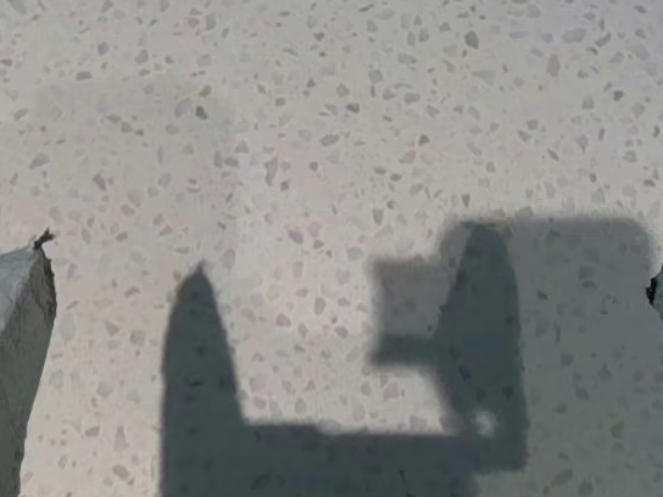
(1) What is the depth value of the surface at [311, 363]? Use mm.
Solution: 192 mm.
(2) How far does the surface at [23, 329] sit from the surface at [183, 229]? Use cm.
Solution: Around 9.6 cm, point to point.
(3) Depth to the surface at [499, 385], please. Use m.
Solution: I'd say 0.189 m.
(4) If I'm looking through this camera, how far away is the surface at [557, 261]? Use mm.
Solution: I'd estimate 195 mm.
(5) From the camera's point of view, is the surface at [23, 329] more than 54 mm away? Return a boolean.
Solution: true
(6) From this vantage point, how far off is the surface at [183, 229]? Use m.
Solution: I'd say 0.201 m.
